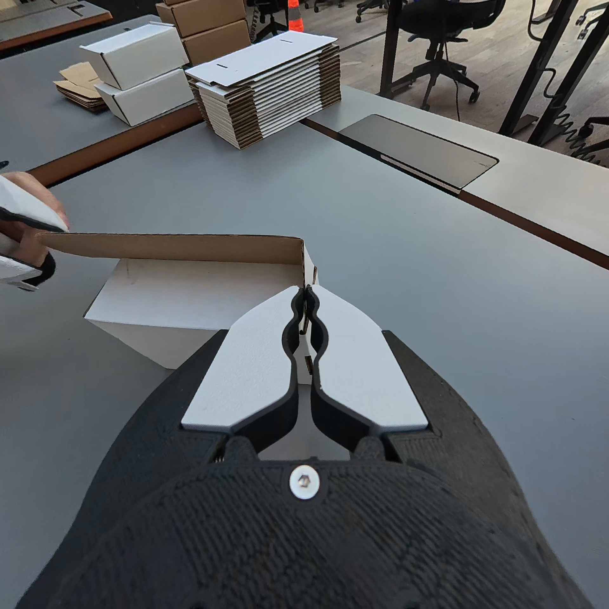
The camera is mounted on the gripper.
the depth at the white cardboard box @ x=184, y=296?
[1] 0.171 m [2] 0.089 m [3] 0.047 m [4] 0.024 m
[1]
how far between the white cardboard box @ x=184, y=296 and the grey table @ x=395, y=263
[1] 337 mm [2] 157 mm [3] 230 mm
[3]
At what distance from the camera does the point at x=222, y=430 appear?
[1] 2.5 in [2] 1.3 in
[1]
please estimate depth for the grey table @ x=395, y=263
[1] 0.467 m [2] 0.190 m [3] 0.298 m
[3]
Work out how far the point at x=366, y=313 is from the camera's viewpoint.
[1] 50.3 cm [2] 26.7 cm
[2]
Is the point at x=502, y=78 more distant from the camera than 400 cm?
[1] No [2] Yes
[1]
